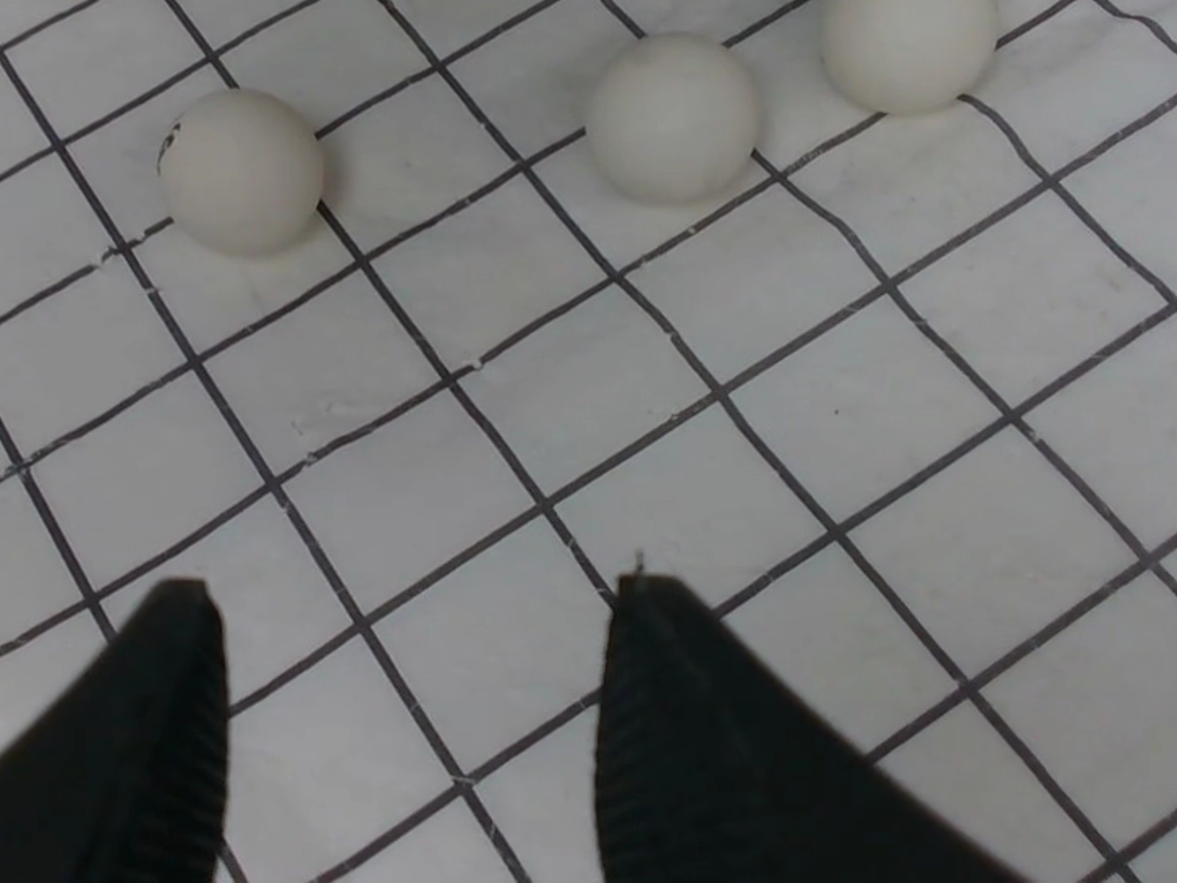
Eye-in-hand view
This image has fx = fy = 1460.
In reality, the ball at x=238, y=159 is 3.9 cm wide.
